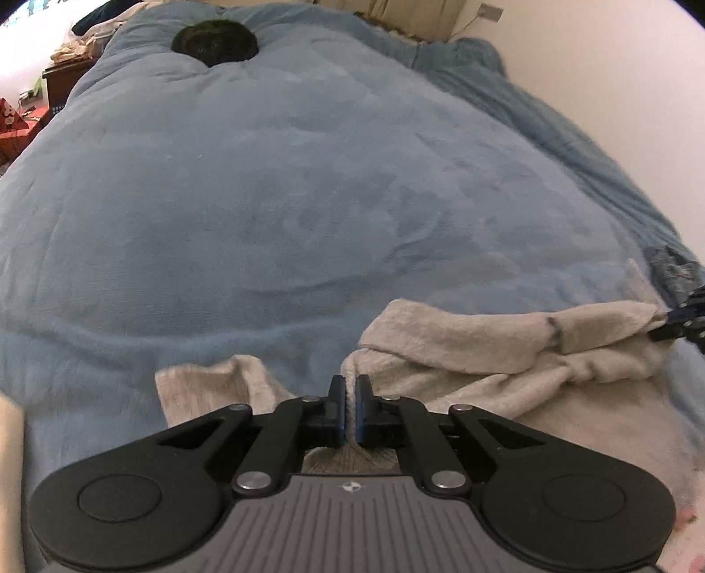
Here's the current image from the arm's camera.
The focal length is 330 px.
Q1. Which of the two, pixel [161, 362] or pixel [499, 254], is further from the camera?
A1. Pixel [499, 254]

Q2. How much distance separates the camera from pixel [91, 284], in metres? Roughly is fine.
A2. 0.19 m

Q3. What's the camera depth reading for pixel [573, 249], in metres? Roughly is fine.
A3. 0.35 m

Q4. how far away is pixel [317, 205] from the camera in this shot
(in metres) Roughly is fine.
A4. 0.31 m

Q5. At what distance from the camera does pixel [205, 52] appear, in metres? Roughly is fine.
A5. 0.65 m

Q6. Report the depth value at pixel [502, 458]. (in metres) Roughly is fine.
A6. 0.06 m

